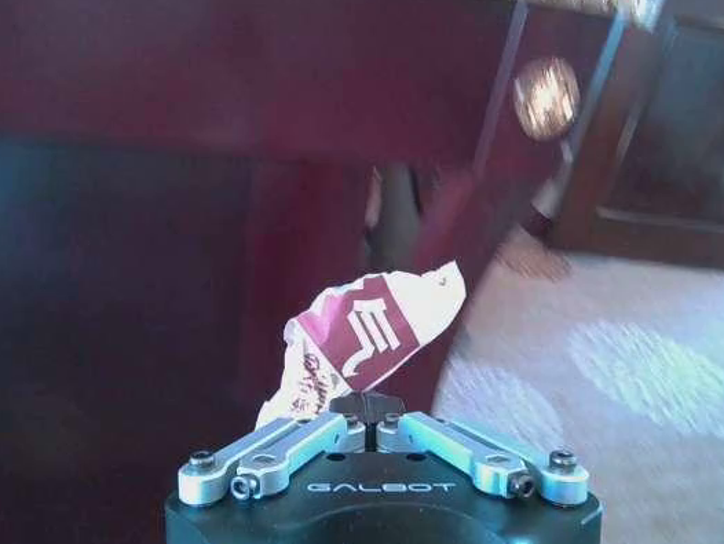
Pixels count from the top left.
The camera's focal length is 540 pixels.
So how far away from us is the point at (214, 390) in this picture?
The point at (214, 390) sits about 3.0 ft away.
i need the depth for the point at (554, 387)
4.2 ft or so.
Estimate the distance between the camera and the point at (600, 227).
It's 6.5 ft away.
Find the distance between the point at (675, 281) and the camera.
The camera is 6.4 ft from the point at (675, 281).
Camera distance of the point at (545, 358)?
It's 4.5 ft away.
distance camera the point at (593, 200)
6.4 ft from the camera.
What's the camera depth reading for the point at (621, 338)?
Around 5.0 ft.
